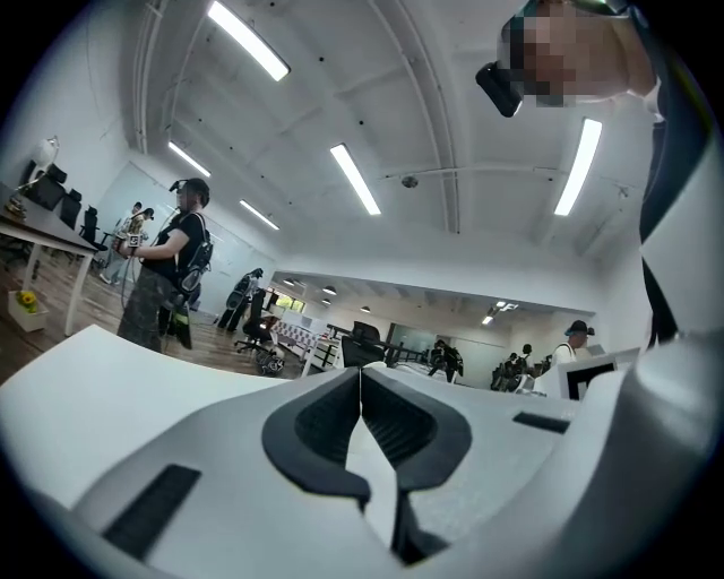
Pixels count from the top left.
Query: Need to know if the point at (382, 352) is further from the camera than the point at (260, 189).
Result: no
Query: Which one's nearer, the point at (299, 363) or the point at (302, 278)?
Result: the point at (299, 363)
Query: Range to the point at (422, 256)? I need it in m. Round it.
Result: 3.4m
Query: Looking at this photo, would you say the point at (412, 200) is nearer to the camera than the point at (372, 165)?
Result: no
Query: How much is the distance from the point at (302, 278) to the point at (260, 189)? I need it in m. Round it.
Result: 3.1m
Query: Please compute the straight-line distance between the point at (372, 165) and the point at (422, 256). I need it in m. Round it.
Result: 2.0m
